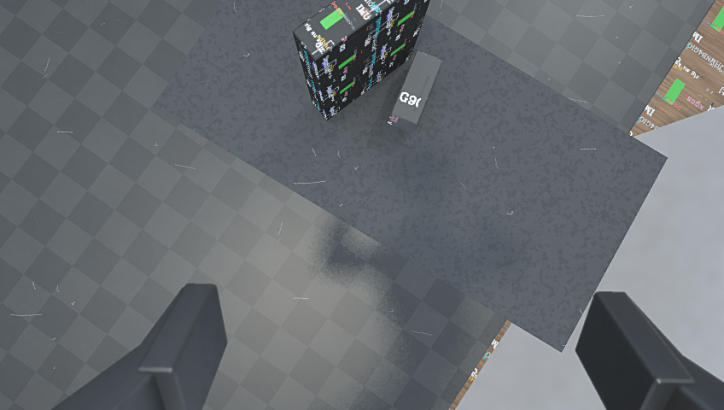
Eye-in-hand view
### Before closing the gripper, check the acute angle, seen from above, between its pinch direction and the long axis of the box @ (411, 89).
69°

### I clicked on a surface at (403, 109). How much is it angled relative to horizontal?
0°

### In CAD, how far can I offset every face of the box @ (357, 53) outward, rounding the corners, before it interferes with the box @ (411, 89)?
0.005 meters

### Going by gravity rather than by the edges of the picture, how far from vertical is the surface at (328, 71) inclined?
0°

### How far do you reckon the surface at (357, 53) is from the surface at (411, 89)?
0.085 meters

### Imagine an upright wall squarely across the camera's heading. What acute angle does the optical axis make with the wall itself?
4°

